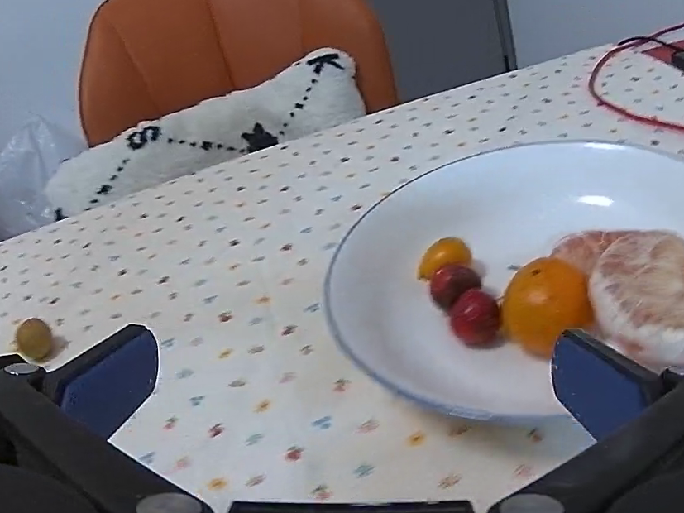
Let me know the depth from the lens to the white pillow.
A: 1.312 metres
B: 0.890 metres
B
